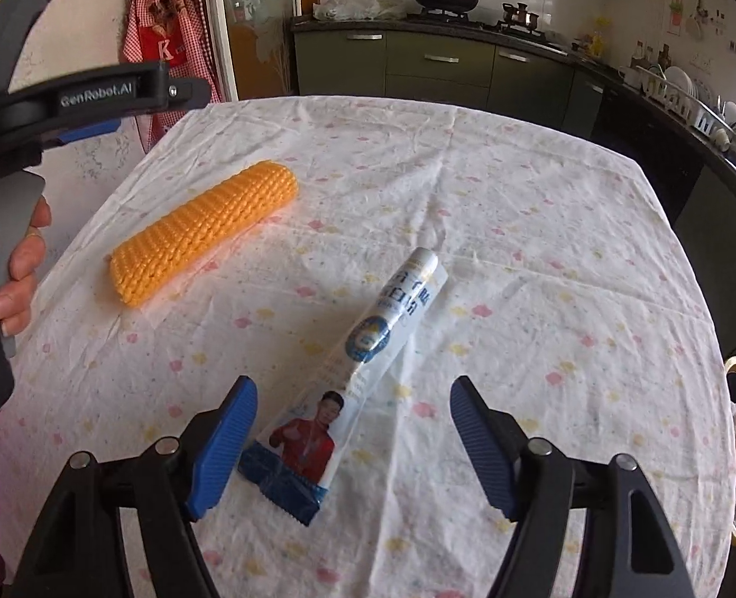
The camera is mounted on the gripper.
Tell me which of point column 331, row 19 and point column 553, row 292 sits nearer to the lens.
point column 553, row 292

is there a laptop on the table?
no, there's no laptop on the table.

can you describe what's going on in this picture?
a gripper with blue pads is over a table covered by a white cloth with small colored spots. an orange textured roll and a long white and blue package lie on the cloth, and a hand is holding another device at the left. there's a kitchen with dark green cabinets in the background.

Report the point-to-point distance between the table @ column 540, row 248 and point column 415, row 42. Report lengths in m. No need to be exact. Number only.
1.33

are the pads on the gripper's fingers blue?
yes, they're blue.

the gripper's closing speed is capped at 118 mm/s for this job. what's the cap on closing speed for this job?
the closing speed is capped at 118 mm/s.

